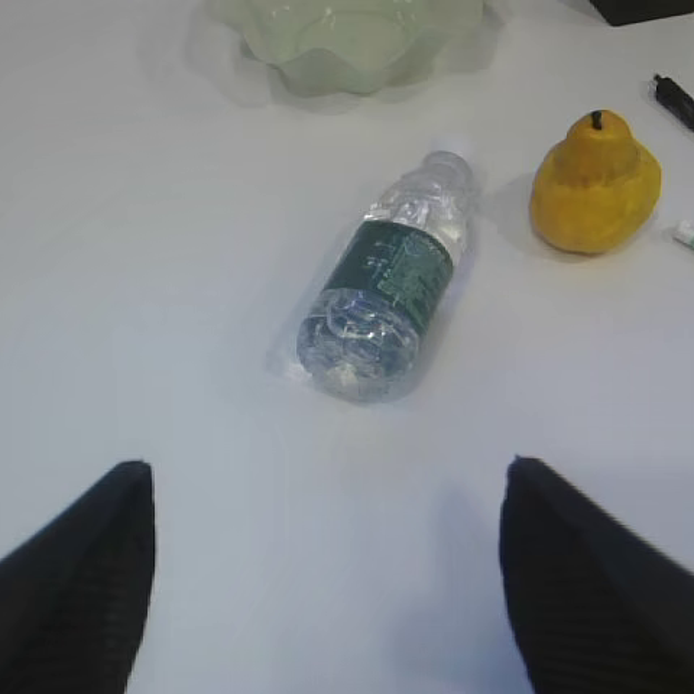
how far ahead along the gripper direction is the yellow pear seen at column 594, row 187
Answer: Something like 0.287 metres.
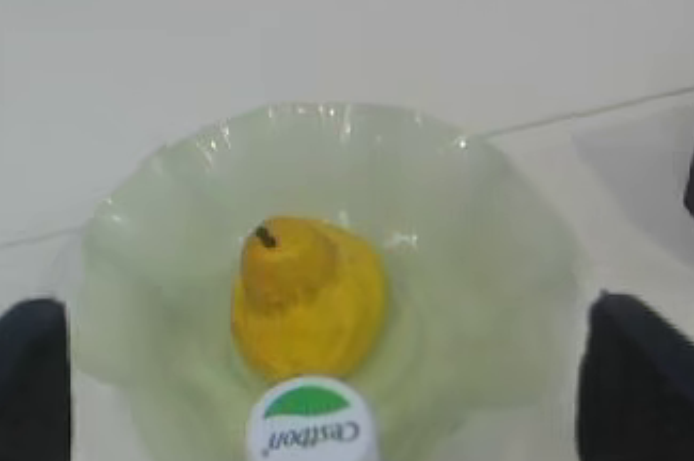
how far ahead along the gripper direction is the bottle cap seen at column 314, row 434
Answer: Something like 0.105 metres.
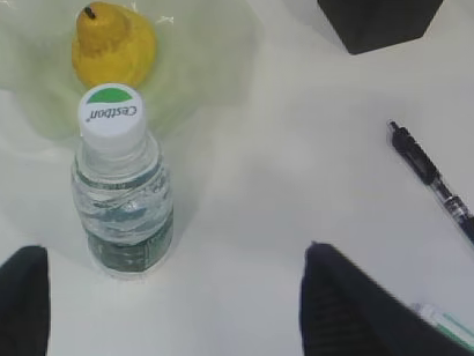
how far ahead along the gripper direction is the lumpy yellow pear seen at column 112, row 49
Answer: Something like 0.325 metres.
